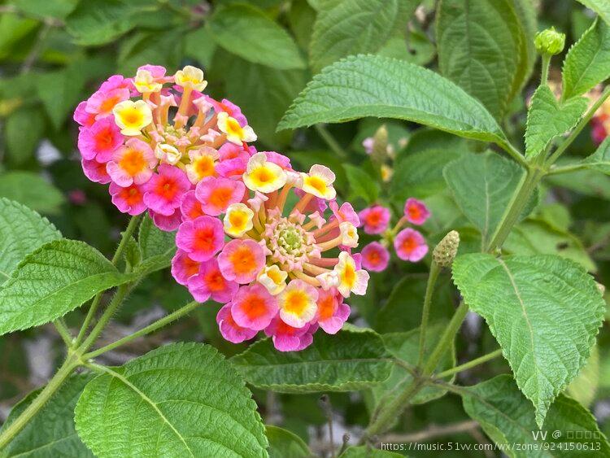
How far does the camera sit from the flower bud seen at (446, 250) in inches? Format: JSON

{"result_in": 9.2}

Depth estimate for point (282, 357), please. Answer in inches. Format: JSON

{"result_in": 10.0}

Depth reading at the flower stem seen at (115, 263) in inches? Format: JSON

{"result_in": 9.2}

